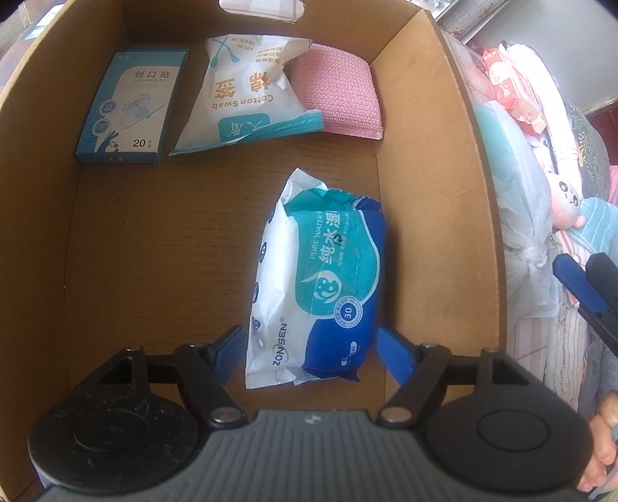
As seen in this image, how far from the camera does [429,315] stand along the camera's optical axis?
190mm

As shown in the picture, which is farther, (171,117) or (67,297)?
(171,117)

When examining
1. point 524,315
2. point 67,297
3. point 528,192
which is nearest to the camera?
point 67,297

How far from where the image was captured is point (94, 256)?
166mm

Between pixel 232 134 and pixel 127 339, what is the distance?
0.166m

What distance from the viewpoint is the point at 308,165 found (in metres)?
0.233

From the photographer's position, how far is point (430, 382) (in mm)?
74

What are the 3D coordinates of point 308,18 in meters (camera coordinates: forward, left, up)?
(0.195, 0.004, 0.228)

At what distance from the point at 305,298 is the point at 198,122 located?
15.0 centimetres

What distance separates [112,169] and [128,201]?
0.033m

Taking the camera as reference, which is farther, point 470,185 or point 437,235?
point 437,235

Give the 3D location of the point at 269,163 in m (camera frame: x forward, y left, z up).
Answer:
(0.221, 0.035, 0.081)

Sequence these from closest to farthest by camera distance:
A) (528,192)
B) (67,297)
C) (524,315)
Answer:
1. (67,297)
2. (528,192)
3. (524,315)

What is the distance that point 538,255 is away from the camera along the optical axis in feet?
0.655

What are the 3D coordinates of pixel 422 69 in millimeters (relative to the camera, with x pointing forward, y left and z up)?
(185, -90, 160)

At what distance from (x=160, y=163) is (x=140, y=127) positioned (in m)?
0.034

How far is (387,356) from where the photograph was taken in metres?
0.127

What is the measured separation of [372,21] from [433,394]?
0.961 ft

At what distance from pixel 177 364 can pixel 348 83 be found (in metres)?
0.252

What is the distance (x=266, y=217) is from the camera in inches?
8.48

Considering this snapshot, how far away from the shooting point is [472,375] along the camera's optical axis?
8.5cm

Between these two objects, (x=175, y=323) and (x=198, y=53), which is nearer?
(x=175, y=323)

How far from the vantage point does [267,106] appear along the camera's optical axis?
0.183m
